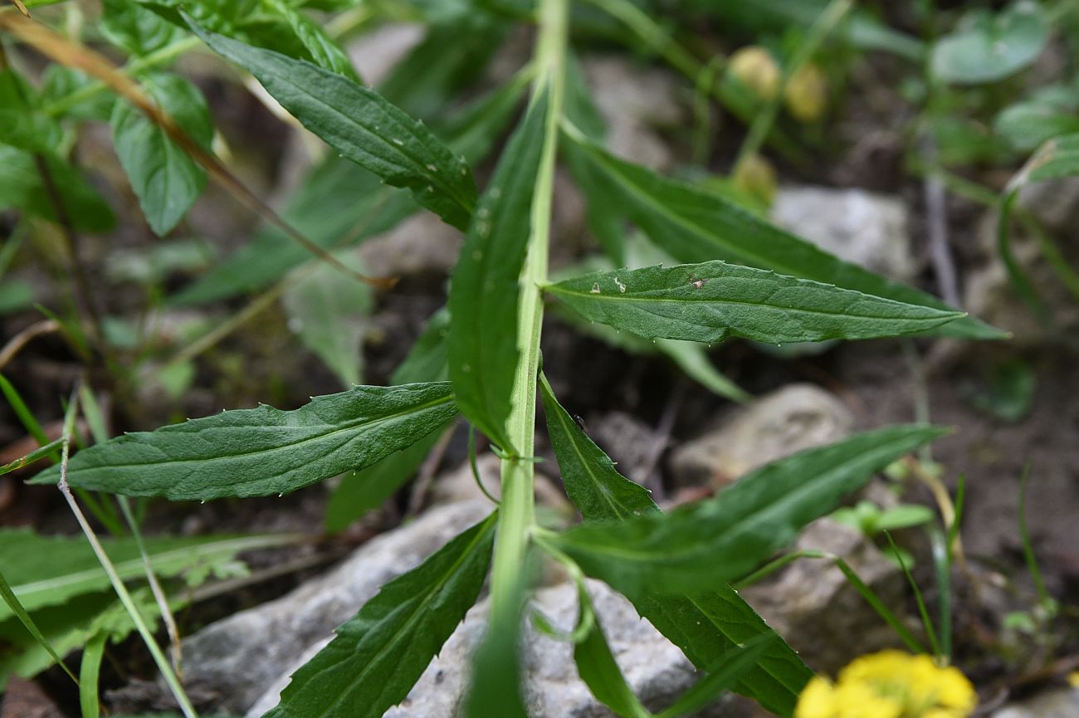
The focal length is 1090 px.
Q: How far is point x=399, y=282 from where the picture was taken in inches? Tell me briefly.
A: Approximately 12.3 inches.
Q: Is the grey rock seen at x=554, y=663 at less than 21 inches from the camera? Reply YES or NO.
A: YES
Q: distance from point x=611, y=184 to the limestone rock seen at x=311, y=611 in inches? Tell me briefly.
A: Roughly 4.7 inches in a straight line.
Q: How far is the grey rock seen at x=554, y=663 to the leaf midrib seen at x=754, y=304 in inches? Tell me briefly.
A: Around 3.1 inches, point to point.
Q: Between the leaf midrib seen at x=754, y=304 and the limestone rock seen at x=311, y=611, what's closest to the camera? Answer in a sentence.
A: The leaf midrib is in front.
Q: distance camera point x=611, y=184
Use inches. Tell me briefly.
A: Approximately 10.4 inches.
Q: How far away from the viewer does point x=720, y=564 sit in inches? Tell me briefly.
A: 6.0 inches or so.
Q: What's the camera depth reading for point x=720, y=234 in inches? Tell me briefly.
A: Roughly 9.6 inches from the viewpoint.
